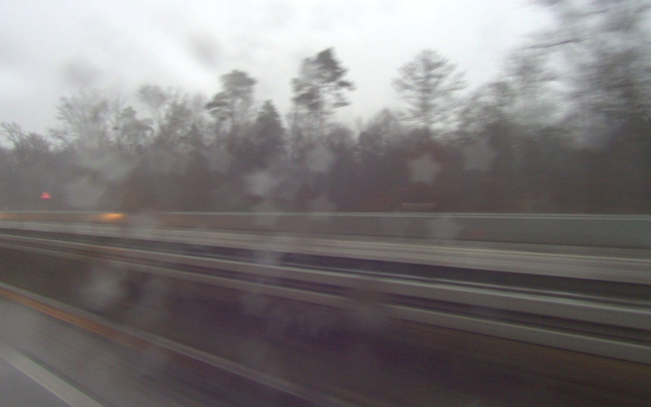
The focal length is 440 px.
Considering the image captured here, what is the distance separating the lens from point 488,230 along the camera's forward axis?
132 inches

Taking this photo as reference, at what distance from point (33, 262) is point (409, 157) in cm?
2599

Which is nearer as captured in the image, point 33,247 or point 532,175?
point 33,247

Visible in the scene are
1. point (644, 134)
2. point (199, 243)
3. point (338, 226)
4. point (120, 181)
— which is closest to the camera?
point (338, 226)

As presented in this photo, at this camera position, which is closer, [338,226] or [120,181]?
[338,226]

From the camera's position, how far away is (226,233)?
5166mm

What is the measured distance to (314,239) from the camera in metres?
4.41

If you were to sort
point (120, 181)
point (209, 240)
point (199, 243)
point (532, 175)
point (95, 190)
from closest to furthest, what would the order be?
point (209, 240) < point (199, 243) < point (532, 175) < point (120, 181) < point (95, 190)

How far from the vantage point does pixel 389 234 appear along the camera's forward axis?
3822 mm

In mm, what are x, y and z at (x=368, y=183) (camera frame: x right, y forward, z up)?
(378, 3956, 175)

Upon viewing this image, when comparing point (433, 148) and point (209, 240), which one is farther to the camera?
point (433, 148)

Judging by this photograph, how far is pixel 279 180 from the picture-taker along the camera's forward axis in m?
4.67

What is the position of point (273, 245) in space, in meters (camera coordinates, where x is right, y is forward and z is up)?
(-0.61, 5.12, -0.47)

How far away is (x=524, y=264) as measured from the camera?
11.8ft

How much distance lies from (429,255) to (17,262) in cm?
1027

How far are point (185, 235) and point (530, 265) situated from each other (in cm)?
400

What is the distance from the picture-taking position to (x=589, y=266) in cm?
324

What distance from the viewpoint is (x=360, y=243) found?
13.7 feet

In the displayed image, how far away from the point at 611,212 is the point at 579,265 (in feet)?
1.37

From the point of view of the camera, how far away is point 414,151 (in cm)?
3168

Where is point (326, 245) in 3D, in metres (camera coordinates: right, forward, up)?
(0.00, 4.27, -0.39)

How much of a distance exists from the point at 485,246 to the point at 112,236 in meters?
6.75

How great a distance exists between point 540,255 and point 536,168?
49.9 m
